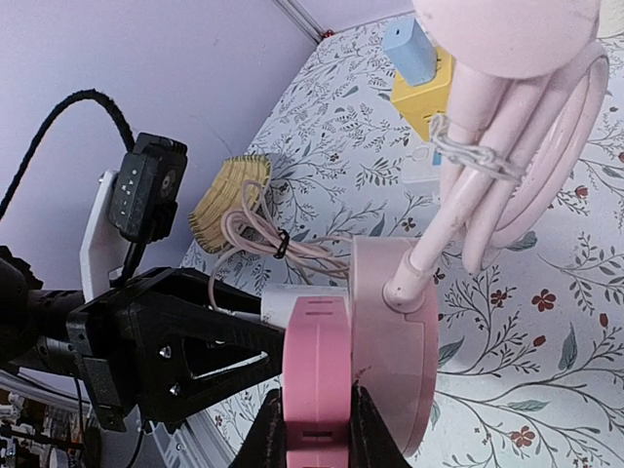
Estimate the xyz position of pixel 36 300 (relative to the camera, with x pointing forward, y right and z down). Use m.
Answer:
(0.153, -0.171, 0.042)

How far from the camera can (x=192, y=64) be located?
58.1 centimetres

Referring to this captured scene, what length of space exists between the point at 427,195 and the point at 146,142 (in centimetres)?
24.9

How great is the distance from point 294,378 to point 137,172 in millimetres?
120

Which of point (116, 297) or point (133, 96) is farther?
point (133, 96)

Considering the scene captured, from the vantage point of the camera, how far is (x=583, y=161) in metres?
0.208

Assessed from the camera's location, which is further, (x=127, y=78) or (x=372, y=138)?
(x=127, y=78)

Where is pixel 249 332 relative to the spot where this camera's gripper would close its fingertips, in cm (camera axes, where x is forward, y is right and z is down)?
(5.2, -3.1, -0.6)

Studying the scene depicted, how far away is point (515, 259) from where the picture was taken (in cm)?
22.1

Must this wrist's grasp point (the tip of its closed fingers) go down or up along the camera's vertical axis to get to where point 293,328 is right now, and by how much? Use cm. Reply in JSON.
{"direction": "up", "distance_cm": 2.8}

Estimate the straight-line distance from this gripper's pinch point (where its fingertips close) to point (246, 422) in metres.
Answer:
0.283

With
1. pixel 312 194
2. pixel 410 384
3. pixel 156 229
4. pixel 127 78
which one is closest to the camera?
pixel 410 384

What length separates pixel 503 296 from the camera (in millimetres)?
216

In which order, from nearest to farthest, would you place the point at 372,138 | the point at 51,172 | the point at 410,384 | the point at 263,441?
the point at 263,441
the point at 410,384
the point at 372,138
the point at 51,172

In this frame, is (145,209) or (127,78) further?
(127,78)

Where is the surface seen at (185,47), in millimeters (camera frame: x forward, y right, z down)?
(562, -256, -370)

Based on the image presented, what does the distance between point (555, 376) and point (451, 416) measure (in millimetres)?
78

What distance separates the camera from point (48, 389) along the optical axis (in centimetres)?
49.2

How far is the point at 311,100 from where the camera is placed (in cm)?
55.3

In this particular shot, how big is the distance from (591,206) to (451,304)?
0.454 feet

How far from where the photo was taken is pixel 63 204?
0.489 meters

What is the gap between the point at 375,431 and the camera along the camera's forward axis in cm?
6.7

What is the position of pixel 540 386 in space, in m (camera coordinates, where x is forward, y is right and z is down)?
(0.168, 0.151, 0.103)

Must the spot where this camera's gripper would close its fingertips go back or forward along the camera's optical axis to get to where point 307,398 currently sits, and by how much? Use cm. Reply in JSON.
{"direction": "back", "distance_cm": 2.2}

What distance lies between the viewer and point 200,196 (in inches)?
26.03

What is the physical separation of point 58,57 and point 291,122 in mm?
456

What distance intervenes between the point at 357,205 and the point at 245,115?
0.434 m
